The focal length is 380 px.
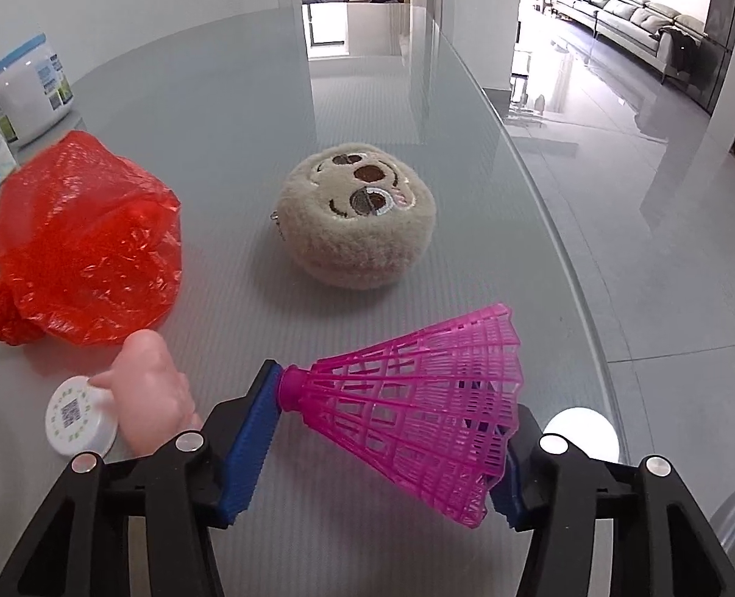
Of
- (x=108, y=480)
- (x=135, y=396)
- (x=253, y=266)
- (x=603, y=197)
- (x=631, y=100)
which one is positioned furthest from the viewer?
(x=631, y=100)

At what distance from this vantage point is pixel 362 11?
599mm

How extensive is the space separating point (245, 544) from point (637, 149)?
2428mm

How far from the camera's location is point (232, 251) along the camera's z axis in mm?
188

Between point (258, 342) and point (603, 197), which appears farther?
point (603, 197)

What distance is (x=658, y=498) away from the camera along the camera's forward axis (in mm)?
51

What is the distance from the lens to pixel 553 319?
155 mm

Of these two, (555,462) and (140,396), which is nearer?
(555,462)

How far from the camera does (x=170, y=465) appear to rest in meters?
0.07

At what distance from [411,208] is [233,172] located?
150 mm

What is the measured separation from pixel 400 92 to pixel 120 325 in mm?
294

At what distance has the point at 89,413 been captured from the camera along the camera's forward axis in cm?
11.8

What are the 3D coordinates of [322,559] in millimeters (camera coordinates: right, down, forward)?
(-15, 87, 102)

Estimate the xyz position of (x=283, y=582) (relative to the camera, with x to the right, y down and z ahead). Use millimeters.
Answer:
(-28, 96, 97)

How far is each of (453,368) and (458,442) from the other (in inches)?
0.74

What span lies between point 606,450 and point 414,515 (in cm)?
7.8

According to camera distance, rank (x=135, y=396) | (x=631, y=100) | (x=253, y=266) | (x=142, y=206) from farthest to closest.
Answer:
(x=631, y=100), (x=253, y=266), (x=142, y=206), (x=135, y=396)

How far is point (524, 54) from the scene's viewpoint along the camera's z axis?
8.541 feet

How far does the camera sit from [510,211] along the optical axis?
0.20 m

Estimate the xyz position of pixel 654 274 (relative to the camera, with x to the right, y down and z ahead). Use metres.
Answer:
(1.068, -0.079, 1.096)

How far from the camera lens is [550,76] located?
2296mm

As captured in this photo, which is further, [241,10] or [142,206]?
[241,10]

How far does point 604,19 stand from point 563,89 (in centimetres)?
292.3
